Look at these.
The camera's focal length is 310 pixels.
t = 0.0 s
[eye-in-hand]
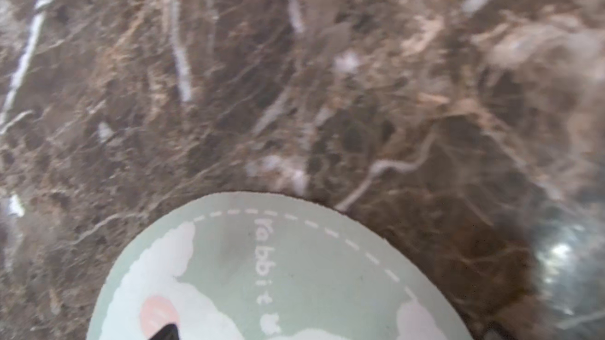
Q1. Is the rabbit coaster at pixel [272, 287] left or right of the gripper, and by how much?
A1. 0.8 inches to the left.

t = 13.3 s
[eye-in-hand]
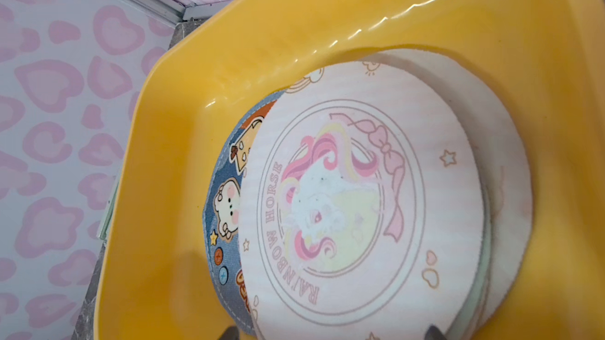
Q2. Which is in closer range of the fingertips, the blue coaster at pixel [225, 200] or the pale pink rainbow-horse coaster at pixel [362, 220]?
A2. The pale pink rainbow-horse coaster.

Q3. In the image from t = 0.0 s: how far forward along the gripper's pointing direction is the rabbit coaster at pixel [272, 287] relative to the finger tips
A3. About 0.5 inches.

